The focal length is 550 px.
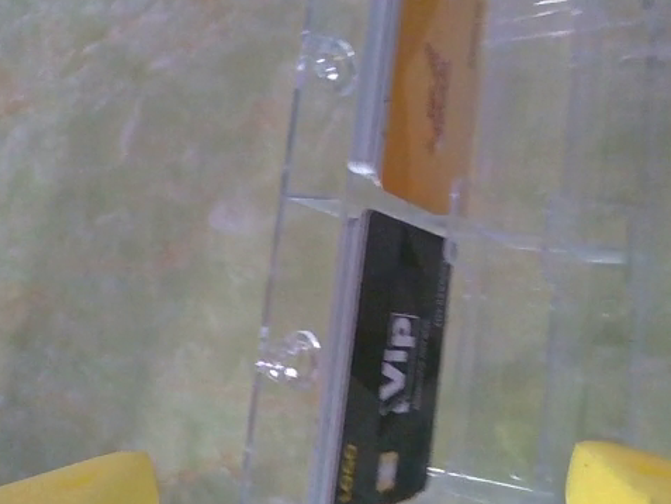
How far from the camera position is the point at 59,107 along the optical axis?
38.6cm

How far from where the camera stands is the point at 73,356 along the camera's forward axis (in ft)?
1.12

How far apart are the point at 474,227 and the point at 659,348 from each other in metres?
0.09

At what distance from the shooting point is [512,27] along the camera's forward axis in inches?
9.54

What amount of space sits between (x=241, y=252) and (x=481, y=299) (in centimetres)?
13.0

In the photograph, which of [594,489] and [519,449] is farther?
[519,449]

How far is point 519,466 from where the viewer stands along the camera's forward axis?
0.21 metres

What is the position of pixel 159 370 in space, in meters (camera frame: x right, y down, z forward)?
(-0.098, 0.067, 0.308)

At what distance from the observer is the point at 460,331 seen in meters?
0.23

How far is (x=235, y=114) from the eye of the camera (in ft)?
1.02

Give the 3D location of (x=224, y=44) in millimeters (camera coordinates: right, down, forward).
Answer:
(-65, -121, 322)

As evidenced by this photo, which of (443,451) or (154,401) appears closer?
(443,451)

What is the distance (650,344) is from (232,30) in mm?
270

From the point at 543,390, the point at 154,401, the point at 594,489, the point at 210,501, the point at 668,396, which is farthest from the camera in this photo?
the point at 154,401

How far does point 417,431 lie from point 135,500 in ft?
0.35

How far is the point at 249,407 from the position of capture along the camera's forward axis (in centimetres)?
27.7

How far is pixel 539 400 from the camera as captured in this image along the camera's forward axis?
21.5 centimetres

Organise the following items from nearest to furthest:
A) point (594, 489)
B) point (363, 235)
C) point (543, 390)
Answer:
point (594, 489) → point (363, 235) → point (543, 390)

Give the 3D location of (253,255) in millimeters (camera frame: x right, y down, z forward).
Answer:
(-43, 2, 290)

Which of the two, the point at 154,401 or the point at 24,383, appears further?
the point at 24,383

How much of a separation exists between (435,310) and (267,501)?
0.15 metres

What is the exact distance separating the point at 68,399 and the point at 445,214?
27.5cm

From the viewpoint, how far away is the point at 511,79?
24.0 centimetres
